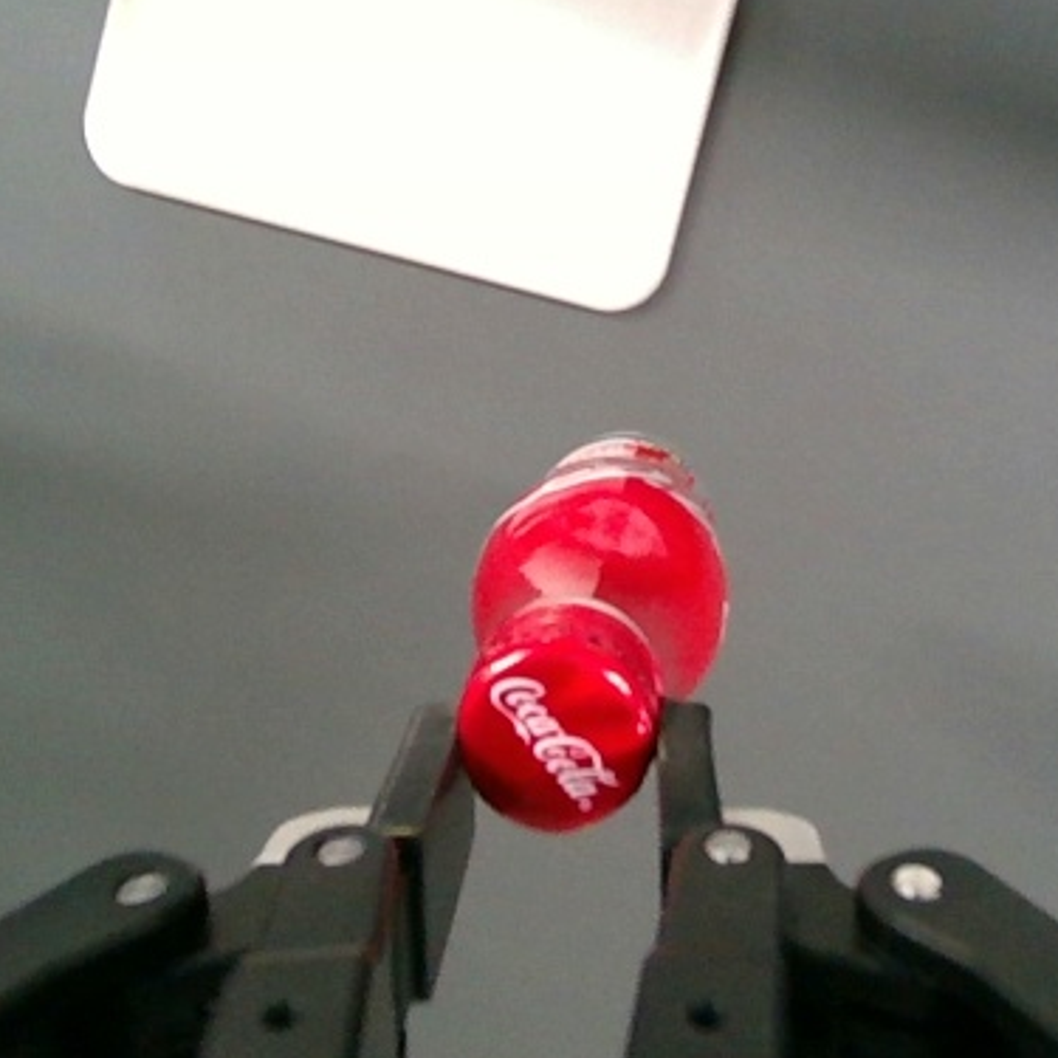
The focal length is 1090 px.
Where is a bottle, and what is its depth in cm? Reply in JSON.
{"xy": [599, 607], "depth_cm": 14.2}
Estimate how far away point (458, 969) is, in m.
0.62
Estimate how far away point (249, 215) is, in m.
0.63
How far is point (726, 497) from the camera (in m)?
0.60
